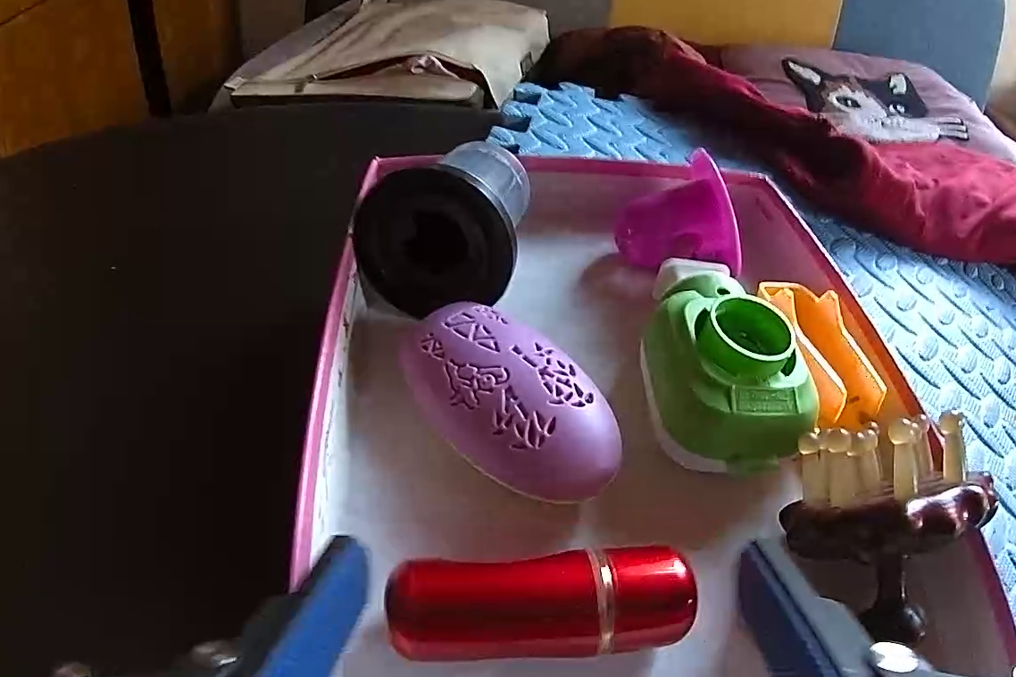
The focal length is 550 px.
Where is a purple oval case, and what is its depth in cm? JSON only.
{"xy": [512, 413], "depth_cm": 14.1}
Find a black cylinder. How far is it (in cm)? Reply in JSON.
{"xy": [436, 241], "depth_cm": 17.4}
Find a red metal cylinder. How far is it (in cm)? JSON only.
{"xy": [543, 614], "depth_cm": 11.2}
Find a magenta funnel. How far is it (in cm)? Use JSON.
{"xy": [681, 223], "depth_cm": 20.3}
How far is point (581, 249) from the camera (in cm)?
23.0
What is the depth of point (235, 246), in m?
0.247
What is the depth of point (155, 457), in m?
0.166
